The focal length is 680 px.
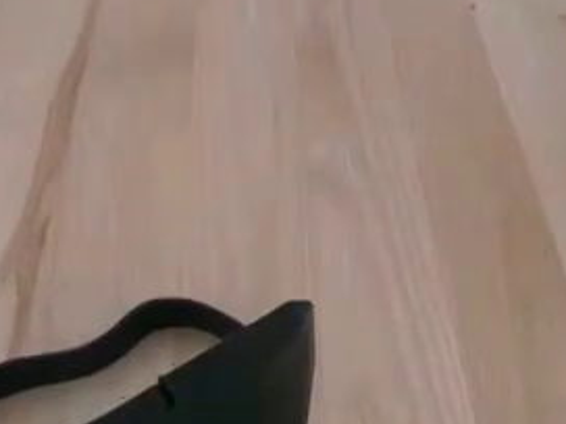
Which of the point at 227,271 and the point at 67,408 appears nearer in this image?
the point at 67,408

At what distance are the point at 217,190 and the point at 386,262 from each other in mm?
71

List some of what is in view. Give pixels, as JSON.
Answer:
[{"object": "black band", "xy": [38, 379]}]

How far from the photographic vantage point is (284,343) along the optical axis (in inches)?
3.52

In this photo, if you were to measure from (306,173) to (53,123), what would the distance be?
0.339 ft

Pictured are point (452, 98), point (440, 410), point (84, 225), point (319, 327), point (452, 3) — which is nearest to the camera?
point (440, 410)

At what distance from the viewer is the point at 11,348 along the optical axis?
0.224m

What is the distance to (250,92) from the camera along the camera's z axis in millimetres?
300

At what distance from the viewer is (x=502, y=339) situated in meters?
0.220

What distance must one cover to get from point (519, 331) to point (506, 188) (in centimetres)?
6.6

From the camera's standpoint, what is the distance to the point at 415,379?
21.2 cm

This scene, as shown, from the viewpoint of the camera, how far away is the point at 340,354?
0.218 meters

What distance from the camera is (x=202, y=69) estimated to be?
310 mm

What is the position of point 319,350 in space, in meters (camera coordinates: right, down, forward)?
(0.012, 0.045, 0.220)

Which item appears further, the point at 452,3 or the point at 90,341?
the point at 452,3

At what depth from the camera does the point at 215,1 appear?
343 mm

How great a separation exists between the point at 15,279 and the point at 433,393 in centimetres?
14.2

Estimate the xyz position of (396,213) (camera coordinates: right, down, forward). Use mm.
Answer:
(44, 0, 256)
